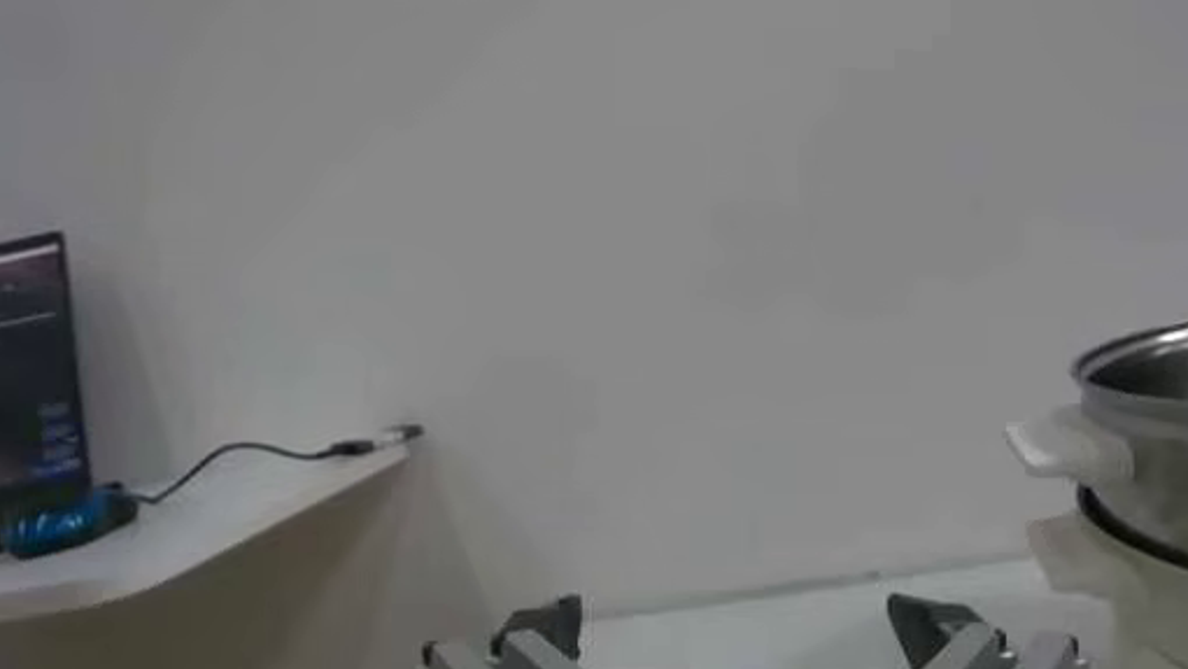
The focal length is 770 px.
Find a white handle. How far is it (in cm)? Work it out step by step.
Pixel: (1065, 446)
Endpoints: (1012, 445), (1128, 445)
Apparent size = 1128 − 1012 = 116 px
Physical size ≈ 5.1 cm
Distance = focal length × physical size ÷ apparent size = 770 × 5.1 ÷ 116 = 33.9 cm
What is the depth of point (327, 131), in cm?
67.7
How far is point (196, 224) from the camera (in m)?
0.703
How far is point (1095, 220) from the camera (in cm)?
64.2
